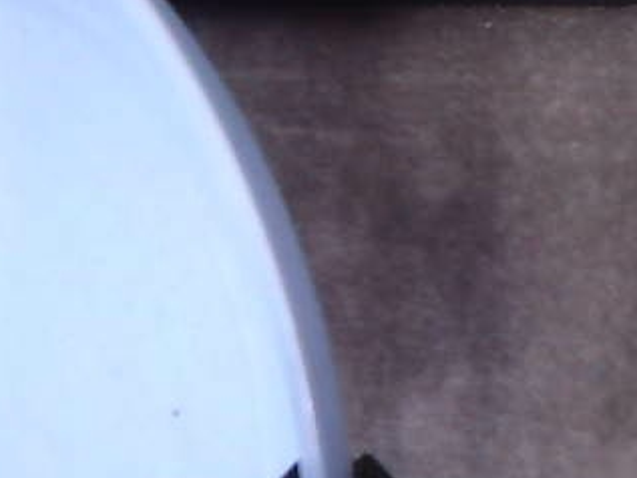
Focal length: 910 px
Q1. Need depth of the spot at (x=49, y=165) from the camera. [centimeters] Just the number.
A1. 15.2

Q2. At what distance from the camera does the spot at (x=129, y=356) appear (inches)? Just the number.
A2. 5.8

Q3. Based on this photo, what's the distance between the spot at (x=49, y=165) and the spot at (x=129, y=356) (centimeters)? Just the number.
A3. 3.5

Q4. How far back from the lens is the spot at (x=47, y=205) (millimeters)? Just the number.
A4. 155

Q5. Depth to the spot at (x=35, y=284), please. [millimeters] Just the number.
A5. 161

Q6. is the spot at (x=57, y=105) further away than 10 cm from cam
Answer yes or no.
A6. Yes.

